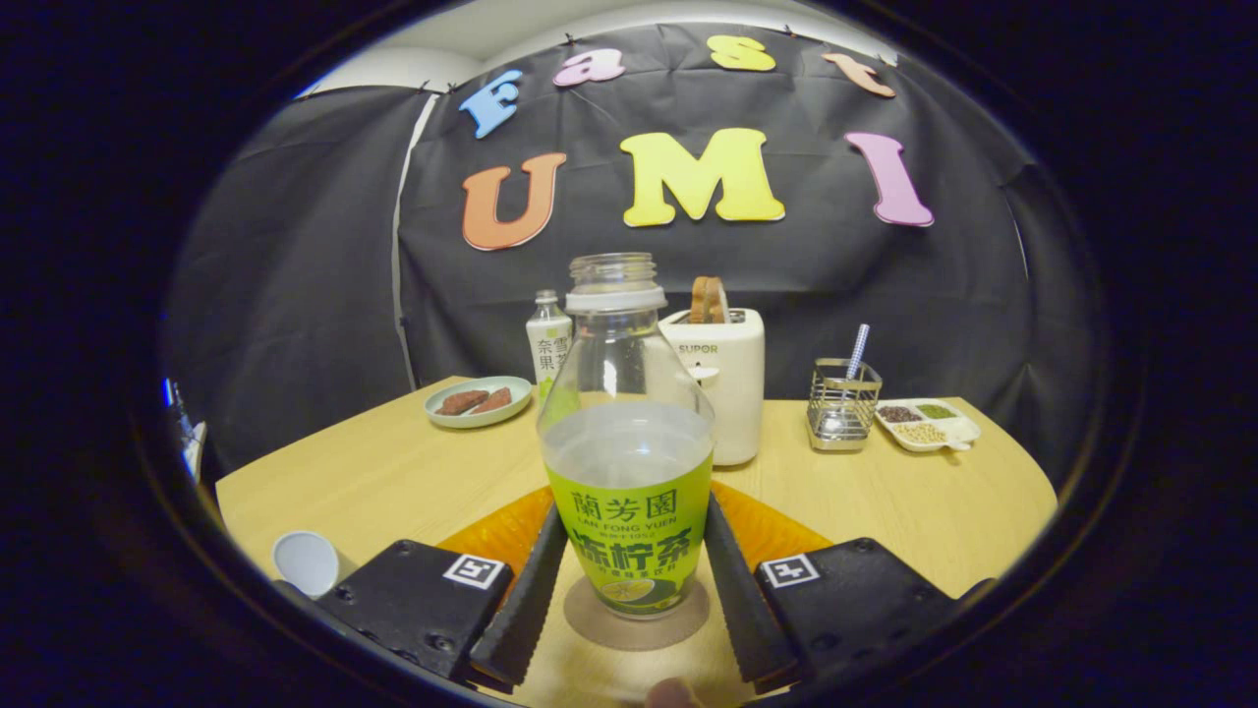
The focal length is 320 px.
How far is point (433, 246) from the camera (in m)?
0.699
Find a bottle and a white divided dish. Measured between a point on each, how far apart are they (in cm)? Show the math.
Bottle: at (626, 416), depth ~ 10.2 cm
White divided dish: at (486, 384), depth ~ 61.4 cm
Gap in the image plane ~ 31.7 cm
Depth gap = 61.4 - 10.2 = 51.2 cm
Distance = sqrt(gap in the image plane**2 + depth gap**2) = sqrt(31.7**2 + 51.2**2) = 60.2 cm
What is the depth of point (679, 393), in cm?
10.9
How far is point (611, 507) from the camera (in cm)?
9.9
